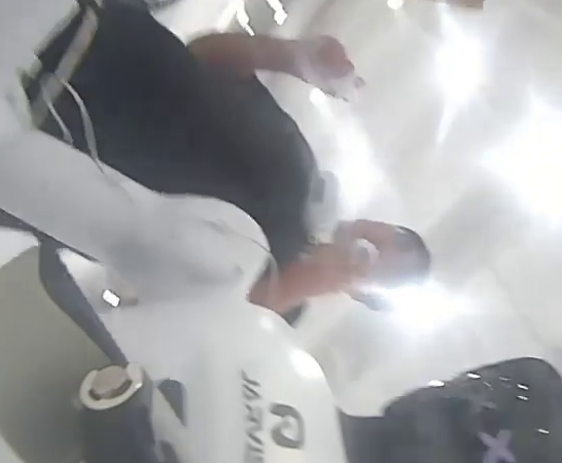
Prompt: Please report the distance between the lens and pixel (279, 414). Report lengths in feet. No need to be exact.
Response: Approximately 1 ft.

Prompt: How far into the scene is pixel (373, 23), counting from the camera (feet)? No need to be exact.
Response: It's roughly 22 ft from the lens.

Prompt: How far are pixel (373, 23) and pixel (36, 371) from each other (feet)? No need to be exact.
Response: About 24 ft.

Prompt: From where this photo was taken, how far away is pixel (411, 198) (feet)? No need to be exact.
Response: Approximately 22 ft.

